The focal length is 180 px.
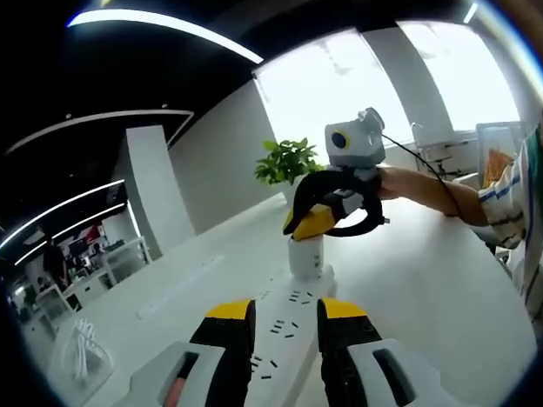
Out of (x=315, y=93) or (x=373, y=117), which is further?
(x=315, y=93)

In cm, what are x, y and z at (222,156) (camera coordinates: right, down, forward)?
(-81.6, -77.4, 291.0)

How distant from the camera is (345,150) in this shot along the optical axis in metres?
0.206

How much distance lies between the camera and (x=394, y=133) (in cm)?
167.9

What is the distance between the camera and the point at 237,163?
110.65 inches

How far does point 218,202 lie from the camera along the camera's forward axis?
125.93 inches

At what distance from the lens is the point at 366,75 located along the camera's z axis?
1.602 metres

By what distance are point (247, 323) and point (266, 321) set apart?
0.105m

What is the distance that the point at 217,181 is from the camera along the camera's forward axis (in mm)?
3082

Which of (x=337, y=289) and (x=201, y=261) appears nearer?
(x=337, y=289)

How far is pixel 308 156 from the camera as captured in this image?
950mm

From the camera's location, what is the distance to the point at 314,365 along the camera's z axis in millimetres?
109

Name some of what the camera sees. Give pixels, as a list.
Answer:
- bare forearm (426,190)

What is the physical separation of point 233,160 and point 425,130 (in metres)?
2.726

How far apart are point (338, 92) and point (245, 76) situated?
1.446 metres

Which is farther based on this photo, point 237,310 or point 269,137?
point 269,137

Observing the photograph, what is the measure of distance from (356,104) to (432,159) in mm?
1098

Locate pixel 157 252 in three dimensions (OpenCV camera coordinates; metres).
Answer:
(-1.949, 0.792, 2.594)
